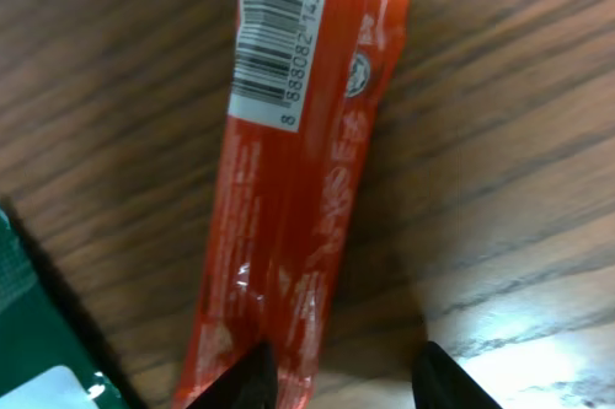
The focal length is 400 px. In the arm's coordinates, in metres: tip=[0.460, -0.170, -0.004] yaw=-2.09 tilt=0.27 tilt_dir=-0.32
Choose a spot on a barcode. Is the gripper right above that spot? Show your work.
Barcode: pixel (272, 49)
Where the gripper would land: (338, 354)
Error right in the image ≈ -0.015 m
Error up in the image ≈ 0.070 m
Image right, in the arm's axes = (cos(yaw), sin(yaw)) = (cos(-2.09), sin(-2.09)) = (-0.496, -0.868)
Image up, in the arm's axes = (-sin(yaw), cos(yaw)) = (0.868, -0.496)
Move = error right · image right + error up · image up = -0.015 · (-0.496, -0.868) + 0.070 · (0.868, -0.496) = (0.068, -0.022) m
New position = tip + move = (0.460, -0.170) + (0.068, -0.022) = (0.528, -0.192) m
Distance to move = √(0.068² + (-0.022)²) = 0.071 m
Lined up (within 0.02 m)? 0.071 ≥ 0.02, so no
